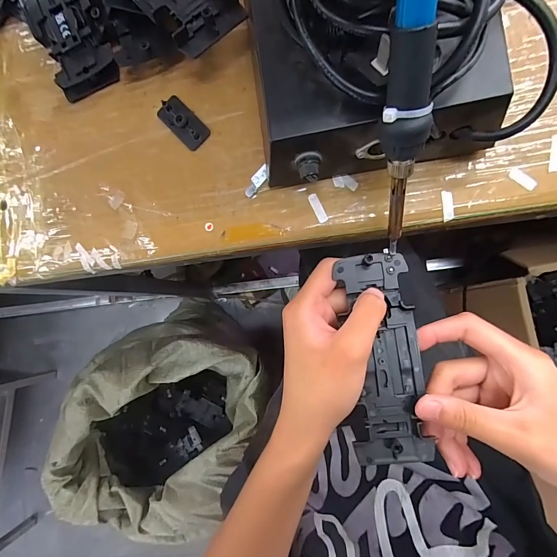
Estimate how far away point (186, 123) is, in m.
0.24
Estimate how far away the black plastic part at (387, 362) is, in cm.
21.2
